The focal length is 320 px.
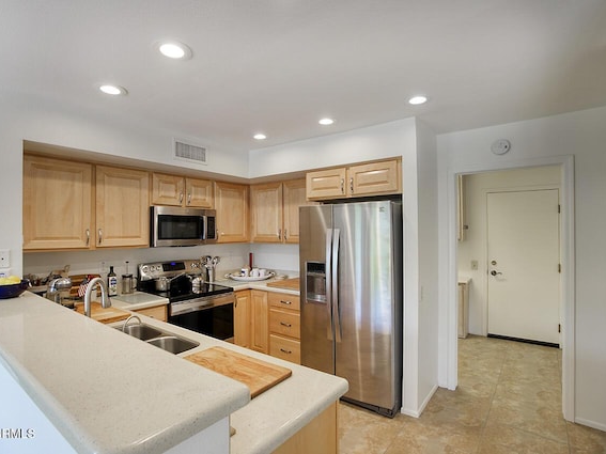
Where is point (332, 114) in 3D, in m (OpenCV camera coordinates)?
(0.23, -0.88, 2.51)

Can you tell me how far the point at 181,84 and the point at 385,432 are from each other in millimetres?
2789

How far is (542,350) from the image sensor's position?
393cm

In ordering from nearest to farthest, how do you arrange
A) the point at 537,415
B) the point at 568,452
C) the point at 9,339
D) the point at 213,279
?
the point at 9,339 → the point at 568,452 → the point at 537,415 → the point at 213,279

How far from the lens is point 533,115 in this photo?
8.27 feet

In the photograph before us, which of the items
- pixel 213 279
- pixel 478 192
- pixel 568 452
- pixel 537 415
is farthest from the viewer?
pixel 478 192

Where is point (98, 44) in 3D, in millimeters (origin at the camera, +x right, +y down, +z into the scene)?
(-984, -881, 1539)

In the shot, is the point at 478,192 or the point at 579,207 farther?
the point at 478,192

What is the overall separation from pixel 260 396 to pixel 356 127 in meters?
2.34

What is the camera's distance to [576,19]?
1374 millimetres

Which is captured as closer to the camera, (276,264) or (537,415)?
(537,415)

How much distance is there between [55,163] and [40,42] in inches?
47.6

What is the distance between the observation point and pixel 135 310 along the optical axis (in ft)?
8.54

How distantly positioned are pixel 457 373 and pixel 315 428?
267 cm

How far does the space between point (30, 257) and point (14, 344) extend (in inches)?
80.6

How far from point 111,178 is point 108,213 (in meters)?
0.30

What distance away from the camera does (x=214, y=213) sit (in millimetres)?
3565

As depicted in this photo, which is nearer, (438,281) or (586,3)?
(586,3)

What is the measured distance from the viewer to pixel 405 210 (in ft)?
8.63

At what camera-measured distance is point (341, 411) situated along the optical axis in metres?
2.68

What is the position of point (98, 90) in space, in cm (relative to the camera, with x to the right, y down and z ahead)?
(-132, -89, 207)

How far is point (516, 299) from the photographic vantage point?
4.25m

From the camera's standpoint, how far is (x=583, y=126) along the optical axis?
2427mm
